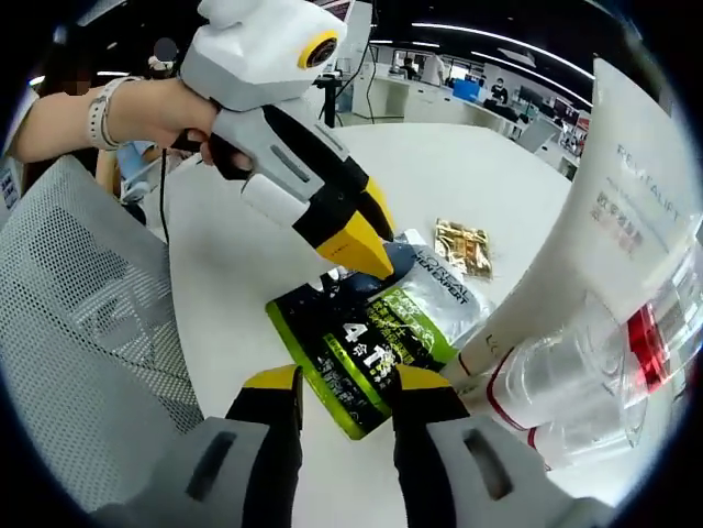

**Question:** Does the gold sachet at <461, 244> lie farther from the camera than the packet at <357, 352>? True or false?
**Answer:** true

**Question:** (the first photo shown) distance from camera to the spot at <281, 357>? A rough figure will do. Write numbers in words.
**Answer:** six inches

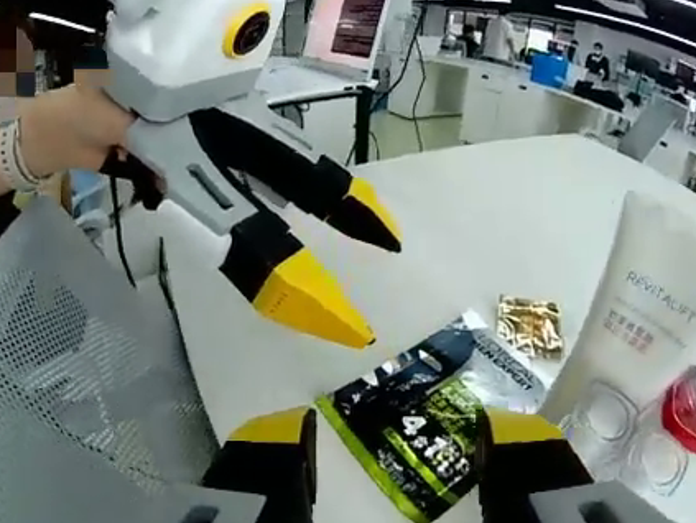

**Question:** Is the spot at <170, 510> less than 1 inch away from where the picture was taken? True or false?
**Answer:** false

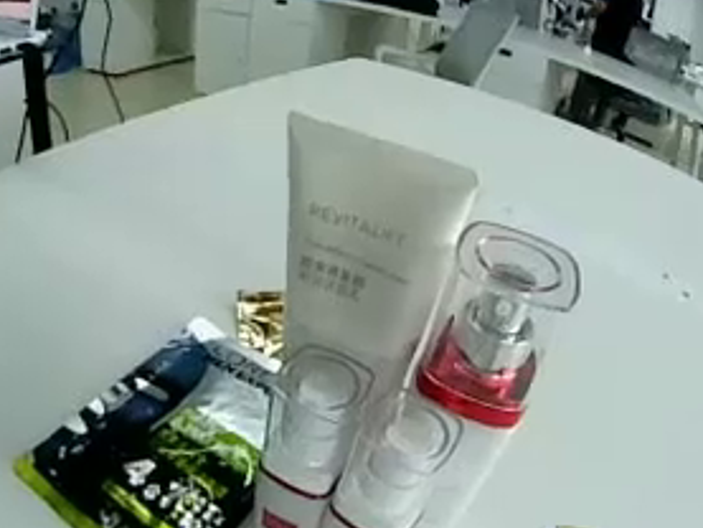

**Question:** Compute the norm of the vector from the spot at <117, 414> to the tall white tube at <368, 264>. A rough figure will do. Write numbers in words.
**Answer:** eight inches

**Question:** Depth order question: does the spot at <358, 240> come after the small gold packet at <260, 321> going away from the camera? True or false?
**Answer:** false

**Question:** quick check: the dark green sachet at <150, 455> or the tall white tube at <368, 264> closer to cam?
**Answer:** the tall white tube

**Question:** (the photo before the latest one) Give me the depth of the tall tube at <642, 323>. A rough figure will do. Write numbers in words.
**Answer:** four inches

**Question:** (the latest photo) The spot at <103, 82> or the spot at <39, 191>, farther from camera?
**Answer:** the spot at <103, 82>

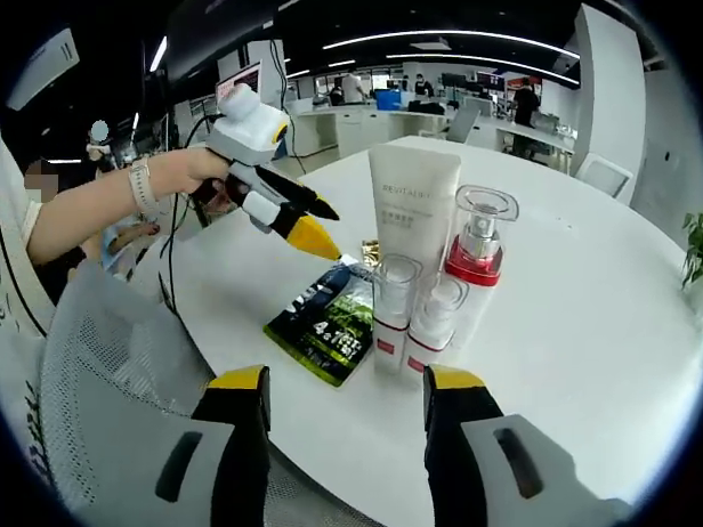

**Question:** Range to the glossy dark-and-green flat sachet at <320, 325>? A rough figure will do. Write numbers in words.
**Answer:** ten inches

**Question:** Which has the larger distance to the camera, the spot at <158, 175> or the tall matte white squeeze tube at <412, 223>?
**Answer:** the spot at <158, 175>

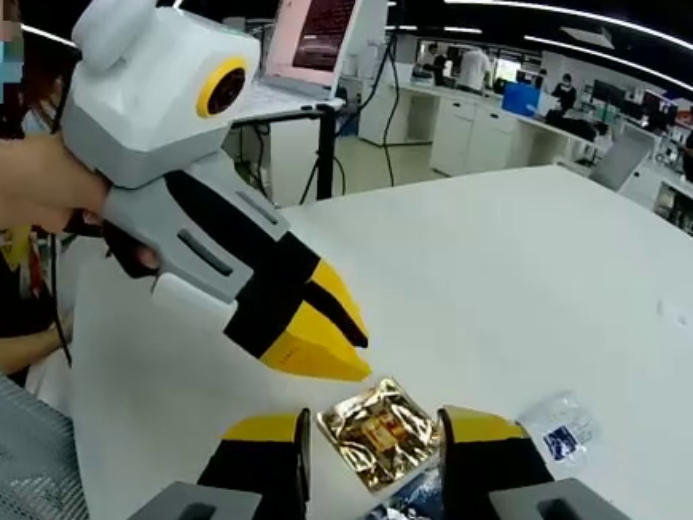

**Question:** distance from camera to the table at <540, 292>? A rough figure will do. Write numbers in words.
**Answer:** thirteen inches

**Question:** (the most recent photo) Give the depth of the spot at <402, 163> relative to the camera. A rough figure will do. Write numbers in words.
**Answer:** one hundred twenty-one inches

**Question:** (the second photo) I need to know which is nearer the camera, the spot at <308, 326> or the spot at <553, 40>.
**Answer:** the spot at <308, 326>

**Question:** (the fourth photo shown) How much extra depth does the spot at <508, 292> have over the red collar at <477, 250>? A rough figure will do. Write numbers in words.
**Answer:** six inches

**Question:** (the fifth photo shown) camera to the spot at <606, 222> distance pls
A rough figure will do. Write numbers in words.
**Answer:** twenty-one inches

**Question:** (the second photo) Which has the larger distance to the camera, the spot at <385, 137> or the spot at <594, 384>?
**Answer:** the spot at <385, 137>

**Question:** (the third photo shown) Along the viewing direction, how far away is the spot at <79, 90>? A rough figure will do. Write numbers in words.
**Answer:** one hundred twenty-one inches

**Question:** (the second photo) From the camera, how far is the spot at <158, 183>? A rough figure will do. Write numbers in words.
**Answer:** five inches

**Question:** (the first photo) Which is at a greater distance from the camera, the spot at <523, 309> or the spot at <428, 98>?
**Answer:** the spot at <428, 98>

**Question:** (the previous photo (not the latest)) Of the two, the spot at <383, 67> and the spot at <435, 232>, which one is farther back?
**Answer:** the spot at <383, 67>

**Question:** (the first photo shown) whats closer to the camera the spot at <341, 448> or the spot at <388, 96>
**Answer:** the spot at <341, 448>

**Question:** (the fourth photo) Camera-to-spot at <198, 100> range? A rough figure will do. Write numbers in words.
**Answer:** one hundred forty-one inches

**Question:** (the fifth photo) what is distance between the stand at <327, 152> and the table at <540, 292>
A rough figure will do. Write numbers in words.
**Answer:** twenty inches

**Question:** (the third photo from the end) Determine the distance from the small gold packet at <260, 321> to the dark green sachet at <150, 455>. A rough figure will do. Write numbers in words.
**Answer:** five inches

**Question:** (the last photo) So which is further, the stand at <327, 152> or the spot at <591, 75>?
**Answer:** the spot at <591, 75>

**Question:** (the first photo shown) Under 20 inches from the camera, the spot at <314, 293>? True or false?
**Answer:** true

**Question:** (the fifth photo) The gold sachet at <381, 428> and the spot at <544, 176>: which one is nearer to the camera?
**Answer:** the gold sachet at <381, 428>

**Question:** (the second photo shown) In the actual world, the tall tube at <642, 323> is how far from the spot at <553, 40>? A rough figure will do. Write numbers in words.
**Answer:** two hundred forty-two inches

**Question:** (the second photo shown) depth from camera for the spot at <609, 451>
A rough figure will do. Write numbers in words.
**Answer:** three inches

